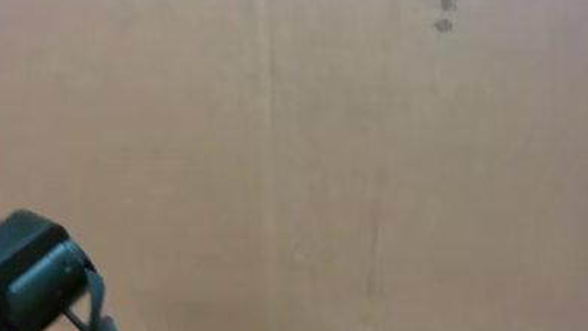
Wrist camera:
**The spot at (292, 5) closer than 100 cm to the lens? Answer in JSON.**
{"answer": true}

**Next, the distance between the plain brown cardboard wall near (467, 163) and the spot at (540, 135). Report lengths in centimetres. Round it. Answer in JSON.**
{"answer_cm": 8}

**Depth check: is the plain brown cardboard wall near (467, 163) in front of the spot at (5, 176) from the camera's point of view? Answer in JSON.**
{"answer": true}

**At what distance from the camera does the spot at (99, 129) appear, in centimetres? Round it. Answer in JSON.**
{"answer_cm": 66}

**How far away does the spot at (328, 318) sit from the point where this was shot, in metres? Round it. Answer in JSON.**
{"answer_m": 0.67}

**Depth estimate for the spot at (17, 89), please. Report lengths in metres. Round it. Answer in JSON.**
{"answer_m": 0.67}

